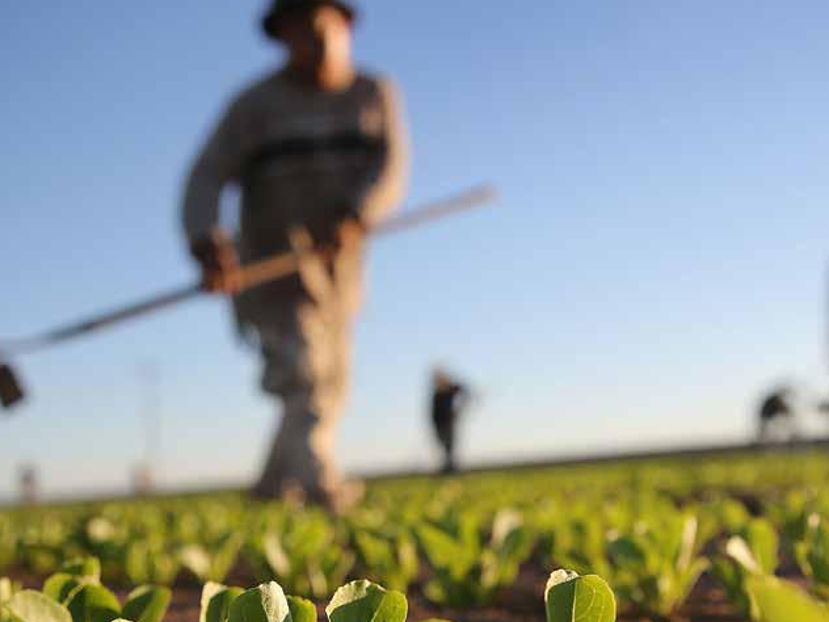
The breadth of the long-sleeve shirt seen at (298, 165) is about 0.54 m.
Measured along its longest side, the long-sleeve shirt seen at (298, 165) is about 0.82 m.
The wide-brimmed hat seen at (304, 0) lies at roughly 3.66 m from the camera.
